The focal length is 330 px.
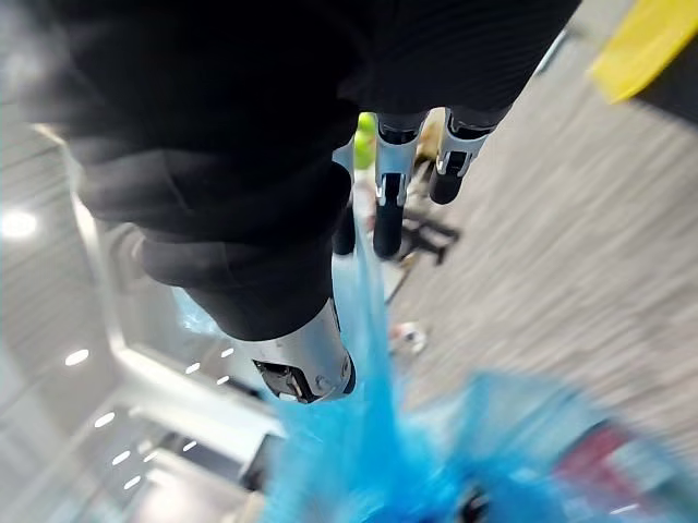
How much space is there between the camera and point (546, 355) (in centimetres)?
121.8

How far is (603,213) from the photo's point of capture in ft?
4.145

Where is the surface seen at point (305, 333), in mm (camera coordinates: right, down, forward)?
(-9, 15, 80)

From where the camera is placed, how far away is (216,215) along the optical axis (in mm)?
52

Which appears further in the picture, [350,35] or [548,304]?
[548,304]

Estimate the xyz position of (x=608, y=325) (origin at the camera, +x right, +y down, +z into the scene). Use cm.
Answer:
(81.9, 16.4, 101.3)

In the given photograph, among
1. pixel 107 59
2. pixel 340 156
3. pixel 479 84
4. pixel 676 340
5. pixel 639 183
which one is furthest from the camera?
pixel 639 183

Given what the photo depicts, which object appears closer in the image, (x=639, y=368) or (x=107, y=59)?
(x=107, y=59)

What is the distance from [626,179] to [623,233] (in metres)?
0.256

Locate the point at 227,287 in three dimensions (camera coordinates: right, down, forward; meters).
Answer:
(-0.022, 0.003, 0.063)

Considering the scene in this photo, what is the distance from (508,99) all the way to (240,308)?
68 mm

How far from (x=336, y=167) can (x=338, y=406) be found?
0.131 meters

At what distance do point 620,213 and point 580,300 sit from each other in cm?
34.1

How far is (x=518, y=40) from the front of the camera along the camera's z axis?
5.1cm

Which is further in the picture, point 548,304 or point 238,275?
point 548,304

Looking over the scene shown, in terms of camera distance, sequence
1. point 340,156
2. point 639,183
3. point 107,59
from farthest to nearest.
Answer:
point 639,183 > point 340,156 > point 107,59

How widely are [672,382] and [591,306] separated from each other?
1.257 feet

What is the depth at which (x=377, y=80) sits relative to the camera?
53mm

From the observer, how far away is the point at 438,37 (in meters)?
0.049

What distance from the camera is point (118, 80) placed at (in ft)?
0.124

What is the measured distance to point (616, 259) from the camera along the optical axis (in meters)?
1.097

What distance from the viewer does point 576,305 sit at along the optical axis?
118.9 centimetres

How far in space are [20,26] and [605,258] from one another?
146.4cm
